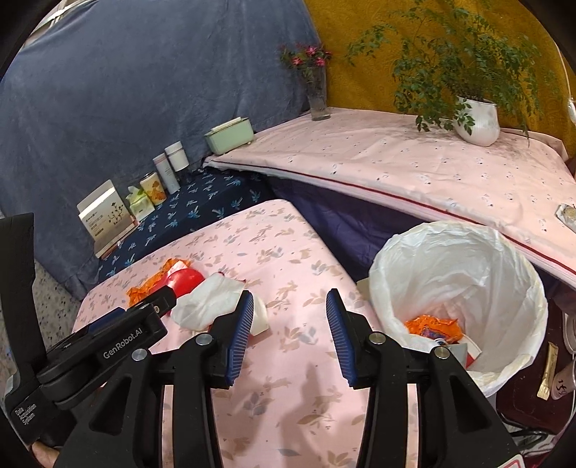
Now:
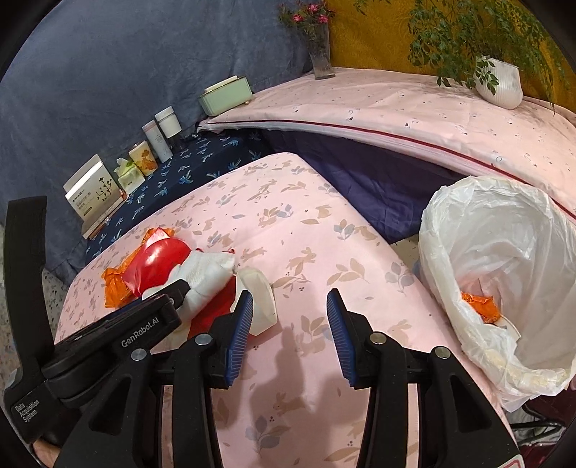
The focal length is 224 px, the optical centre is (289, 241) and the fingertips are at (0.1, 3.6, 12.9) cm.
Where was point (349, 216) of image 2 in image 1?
[323, 257]
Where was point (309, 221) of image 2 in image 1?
[294, 261]
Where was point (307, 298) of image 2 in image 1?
[289, 315]
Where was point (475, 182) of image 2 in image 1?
[428, 228]
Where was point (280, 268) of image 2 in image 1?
[272, 294]
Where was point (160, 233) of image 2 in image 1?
[180, 263]
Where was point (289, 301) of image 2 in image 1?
[276, 317]
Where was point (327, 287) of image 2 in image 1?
[303, 307]
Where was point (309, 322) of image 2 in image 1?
[289, 331]
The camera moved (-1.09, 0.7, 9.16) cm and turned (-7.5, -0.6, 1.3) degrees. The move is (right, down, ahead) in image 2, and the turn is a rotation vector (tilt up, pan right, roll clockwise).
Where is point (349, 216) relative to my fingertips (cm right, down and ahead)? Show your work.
In image 1: (323, 257)
Lens distortion: small
With the camera's turn undone = (323, 257) rotated by (7.5, 0.6, -1.3) degrees = (325, 227)
Shift in x = 325 - 349 = -24 px
Pixels from centre = 325 - 289 = 36 px
Depth = (focal length × move right - pixels from centre × move ahead) / shift = (224 × (-1.09) - 36 × 9.16) / (-24) = (-244.16 - 329.76) / (-24) = -573.92 / (-24) = 23.9 cm
Right of the camera ≈ 6.5 cm
Down from the camera ≈ -2.8 cm
Offset = (right, down, depth) - fingertips = (6.5, -2.8, 23.9) - (0.1, 3.6, 12.9) = (6.4, -6.4, 11.0) cm
Is that point where the fingertips would close? no
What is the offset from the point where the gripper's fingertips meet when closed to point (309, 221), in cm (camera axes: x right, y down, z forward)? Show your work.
In image 1: (294, 261)
Lens distortion: small
With the camera's turn undone = (294, 261) rotated by (7.5, 0.6, -1.3) degrees = (296, 231)
Shift in x = 296 - 309 = -13 px
Pixels from centre = 296 - 289 = 7 px
Depth = (focal length × move right - pixels from centre × move ahead) / shift = (224 × (-1.09) - 7 × 9.16) / (-13) = (-244.16 - 64.12) / (-13) = -308.28 / (-13) = 23.7 cm
Right of the camera = (x - centre x) × depth / focal length = (309 - 289) × 23.7 / 224 = 2.1 cm
Down from the camera = (y - centre y) × depth / focal length = (221 - 241) × 23.7 / 224 = -2.1 cm
Offset = (right, down, depth) - fingertips = (2.1, -2.1, 23.7) - (0.1, 3.6, 12.9) = (2.0, -5.7, 10.8) cm
Is that point where the fingertips would close? no
